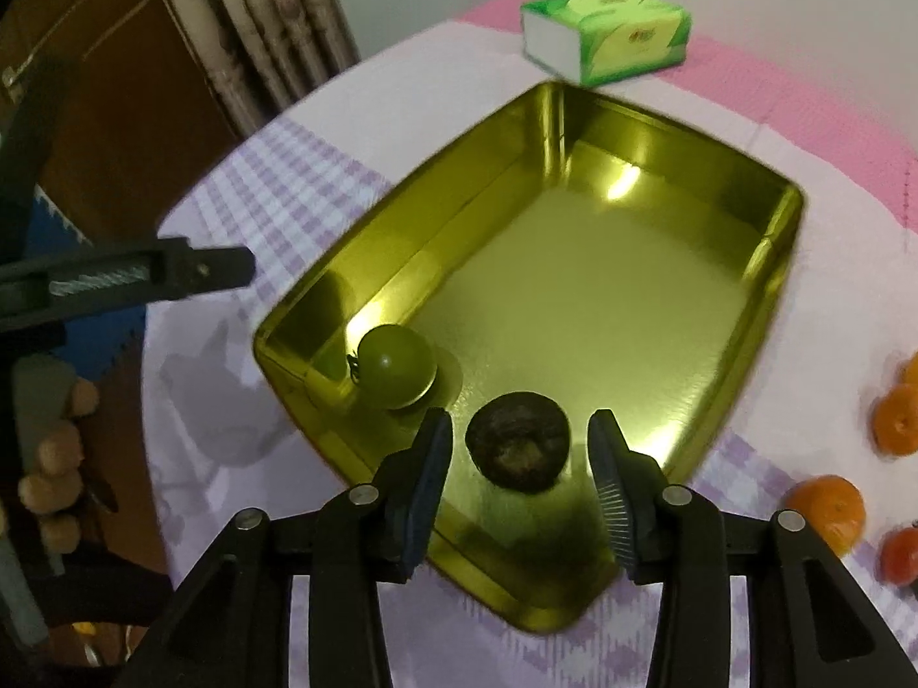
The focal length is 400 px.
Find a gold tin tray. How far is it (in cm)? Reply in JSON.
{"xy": [586, 252], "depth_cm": 21.0}
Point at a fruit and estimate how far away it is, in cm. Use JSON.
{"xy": [831, 504], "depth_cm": 10.9}
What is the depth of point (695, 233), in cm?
21.0
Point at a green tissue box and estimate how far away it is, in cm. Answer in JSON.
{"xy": [593, 38], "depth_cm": 25.2}
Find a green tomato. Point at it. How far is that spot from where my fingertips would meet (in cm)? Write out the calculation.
Where the fingertips would meet: pixel (520, 426), depth: about 12.9 cm
Green tomato: pixel (394, 366), depth: about 15.8 cm
Forward = object depth - fingertip depth = 15.8 - 12.9 = 2.9 cm
Right of the fingertips: about -5.1 cm
Down from the fingertips: about -1.6 cm
Straight-line distance = sqrt(forward^2 + right^2 + down^2) = sqrt(2.9^2 + (-5.1)^2 + (-1.6)^2) = 6.1 cm
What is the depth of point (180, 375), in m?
0.200
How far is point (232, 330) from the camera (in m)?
0.211
